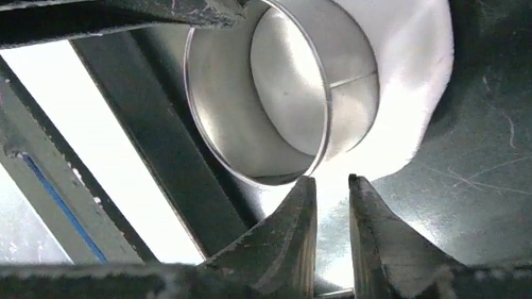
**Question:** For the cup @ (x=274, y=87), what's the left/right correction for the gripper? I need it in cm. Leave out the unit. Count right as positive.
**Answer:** -2.4

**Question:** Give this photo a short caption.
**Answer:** Metal ring near dark gripper fingers

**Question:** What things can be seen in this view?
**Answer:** A round silver metal object, a white material beside it, dark gripper fingers, a scratched dark surface and a blue strip on the left.

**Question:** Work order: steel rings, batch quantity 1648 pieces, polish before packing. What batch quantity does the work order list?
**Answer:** 1648 pieces

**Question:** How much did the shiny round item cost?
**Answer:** The photo can't show its price.

